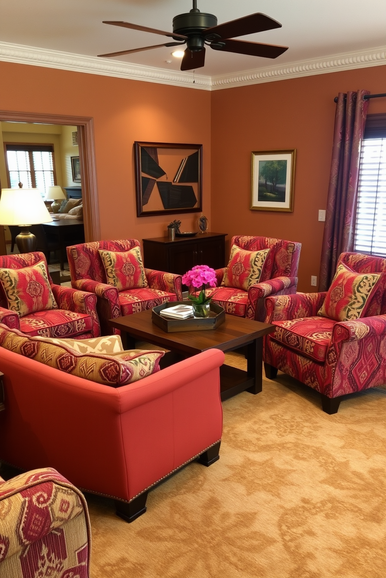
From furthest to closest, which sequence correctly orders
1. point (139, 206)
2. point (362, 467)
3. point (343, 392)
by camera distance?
point (139, 206) > point (343, 392) > point (362, 467)

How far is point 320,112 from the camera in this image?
5.22m

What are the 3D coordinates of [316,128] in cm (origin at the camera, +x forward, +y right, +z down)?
(529, 137, -178)

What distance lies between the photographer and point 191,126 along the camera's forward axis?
20.3 feet

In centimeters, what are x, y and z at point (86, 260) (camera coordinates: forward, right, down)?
(471, -106, -28)

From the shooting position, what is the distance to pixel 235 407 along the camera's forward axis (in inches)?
133

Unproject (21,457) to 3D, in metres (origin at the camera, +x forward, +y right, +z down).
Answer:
(2.45, -0.88, 0.87)

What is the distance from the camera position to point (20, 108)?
15.0 feet

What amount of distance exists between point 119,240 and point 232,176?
1.98 m

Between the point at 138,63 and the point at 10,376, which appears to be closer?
the point at 10,376

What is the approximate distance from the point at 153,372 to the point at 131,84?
13.9 feet

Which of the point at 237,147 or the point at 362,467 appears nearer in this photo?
the point at 362,467

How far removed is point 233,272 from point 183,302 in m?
1.10

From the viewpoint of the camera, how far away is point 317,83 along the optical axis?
5.18m

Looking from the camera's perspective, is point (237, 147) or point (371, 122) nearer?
point (371, 122)

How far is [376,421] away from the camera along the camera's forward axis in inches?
124

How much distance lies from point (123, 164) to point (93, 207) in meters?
0.64

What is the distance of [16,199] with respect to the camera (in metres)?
4.20

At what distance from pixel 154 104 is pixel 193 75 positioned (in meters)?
0.68

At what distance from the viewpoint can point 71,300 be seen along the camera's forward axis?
414 cm

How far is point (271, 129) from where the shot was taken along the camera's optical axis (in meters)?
5.72

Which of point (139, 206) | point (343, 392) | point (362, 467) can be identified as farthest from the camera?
point (139, 206)

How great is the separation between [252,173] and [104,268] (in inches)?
95.2
